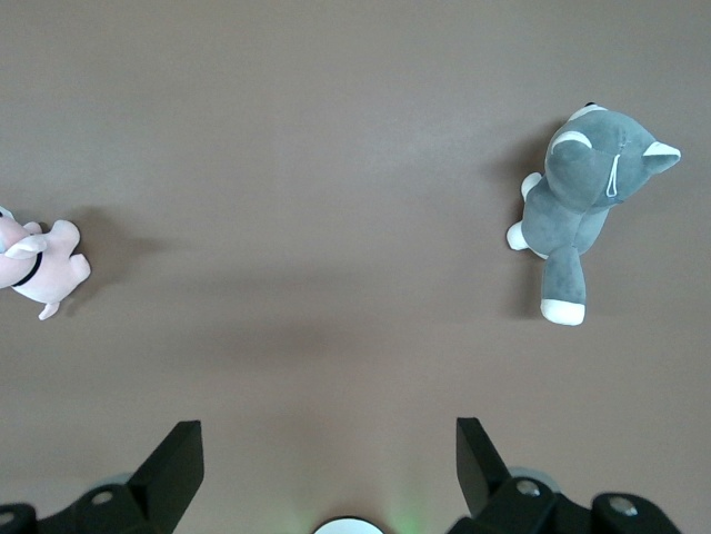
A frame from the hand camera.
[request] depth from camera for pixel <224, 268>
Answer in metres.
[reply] Depth: 0.651 m.
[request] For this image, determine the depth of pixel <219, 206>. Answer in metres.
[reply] Looks like 0.636 m.
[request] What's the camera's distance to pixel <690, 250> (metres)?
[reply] Pixel <690, 250> sits about 0.626 m away.
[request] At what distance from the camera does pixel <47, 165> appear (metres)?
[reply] I'd say 0.631 m.
